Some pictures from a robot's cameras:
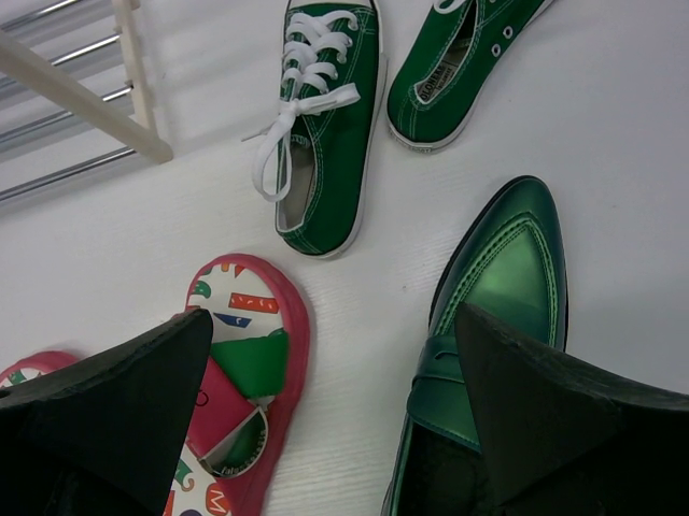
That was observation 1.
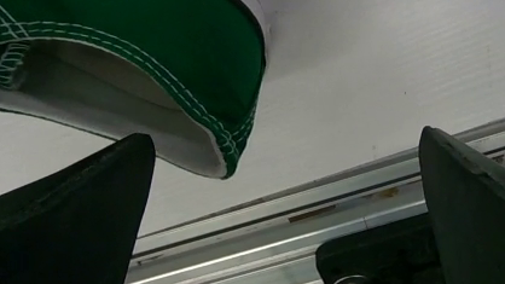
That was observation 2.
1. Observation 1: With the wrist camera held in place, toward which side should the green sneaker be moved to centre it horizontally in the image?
left
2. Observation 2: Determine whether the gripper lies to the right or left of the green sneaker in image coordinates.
right
